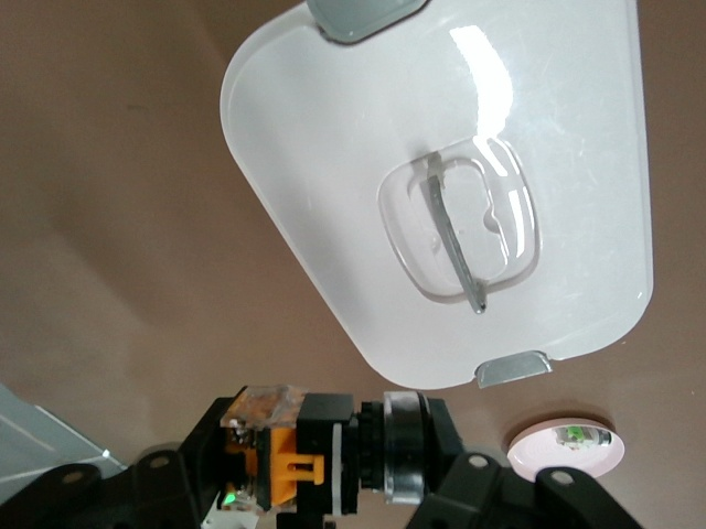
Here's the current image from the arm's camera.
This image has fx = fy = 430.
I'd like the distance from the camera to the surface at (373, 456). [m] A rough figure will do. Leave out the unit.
0.13
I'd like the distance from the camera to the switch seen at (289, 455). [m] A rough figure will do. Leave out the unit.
0.12
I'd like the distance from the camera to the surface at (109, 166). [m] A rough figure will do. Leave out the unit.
0.44
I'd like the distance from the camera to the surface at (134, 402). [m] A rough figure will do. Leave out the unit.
0.70
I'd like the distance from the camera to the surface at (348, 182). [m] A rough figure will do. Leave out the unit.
0.28
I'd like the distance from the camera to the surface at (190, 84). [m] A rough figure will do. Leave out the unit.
0.39
